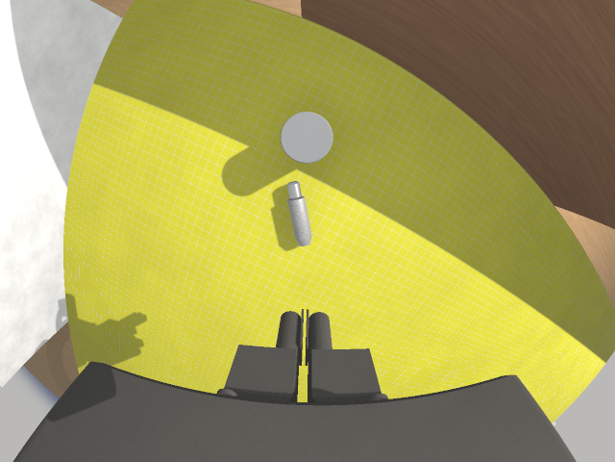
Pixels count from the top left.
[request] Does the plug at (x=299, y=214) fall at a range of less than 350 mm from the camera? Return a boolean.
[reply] true
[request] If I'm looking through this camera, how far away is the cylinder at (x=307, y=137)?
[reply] 164 mm
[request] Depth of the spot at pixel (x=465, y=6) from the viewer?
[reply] 317 mm
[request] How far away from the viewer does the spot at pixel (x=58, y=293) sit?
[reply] 472 mm
